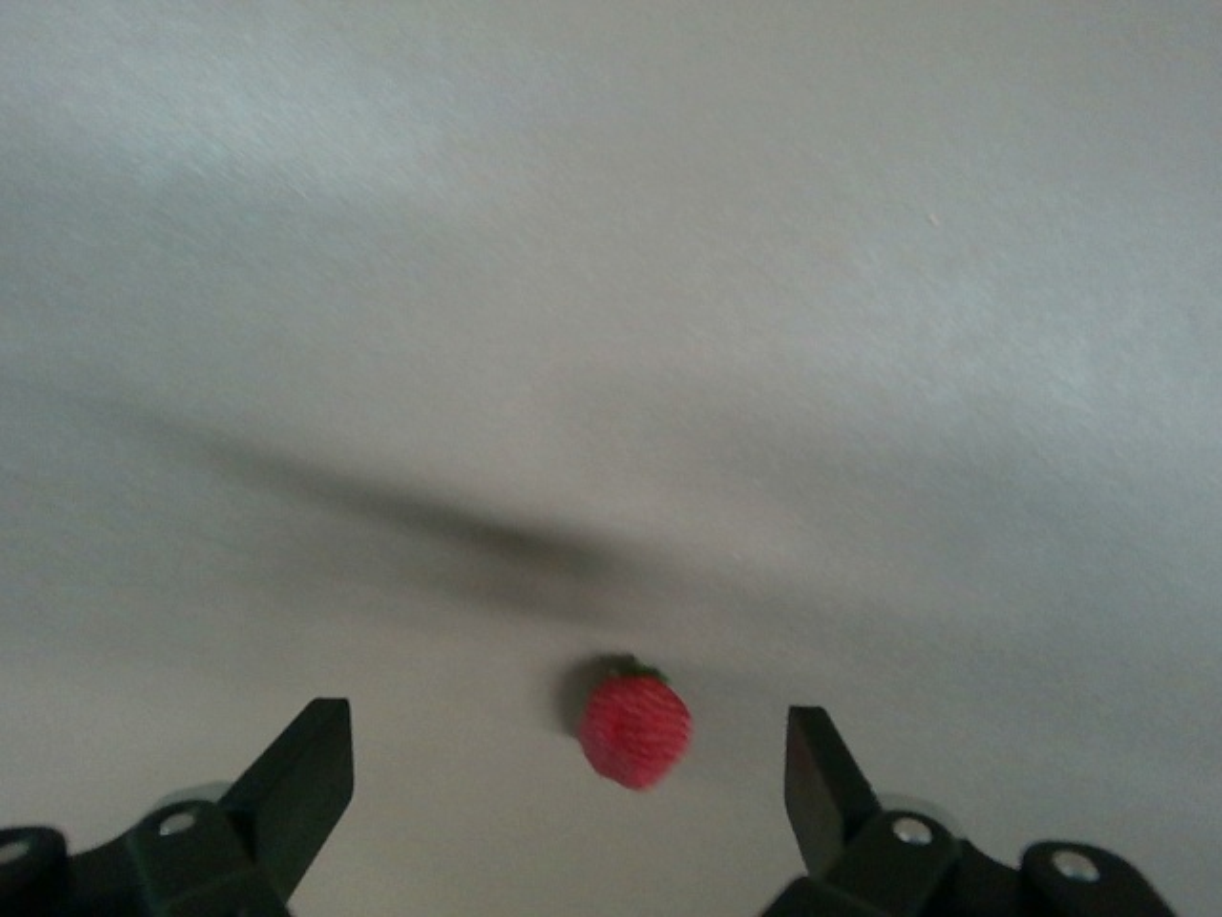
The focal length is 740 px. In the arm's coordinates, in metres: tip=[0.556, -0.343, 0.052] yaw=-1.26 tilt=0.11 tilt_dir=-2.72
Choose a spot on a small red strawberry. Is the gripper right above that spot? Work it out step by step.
Small red strawberry: pixel (634, 734)
Where the gripper would land: (579, 638)
Offset right in the picture: about 0.015 m
Offset up in the picture: about -0.021 m
Picture right, in the arm's axes = (cos(yaw), sin(yaw)) = (cos(-1.26), sin(-1.26)) = (0.306, -0.952)
Picture up, in the arm's axes = (-sin(yaw), cos(yaw)) = (0.952, 0.306)
Move = offset right * picture right + offset up * picture up = 0.015 * (0.306, -0.952) + (-0.021) * (0.952, 0.306) = (-0.015, -0.021) m
Target = tip + move = (0.556, -0.343) + (-0.015, -0.021) = (0.541, -0.364) m
Distance to move = sqrt((-0.015)^2 + (-0.021)^2) = 0.026 m
Lined up (within 0.02 m)? 0.026 >= 0.02, so no
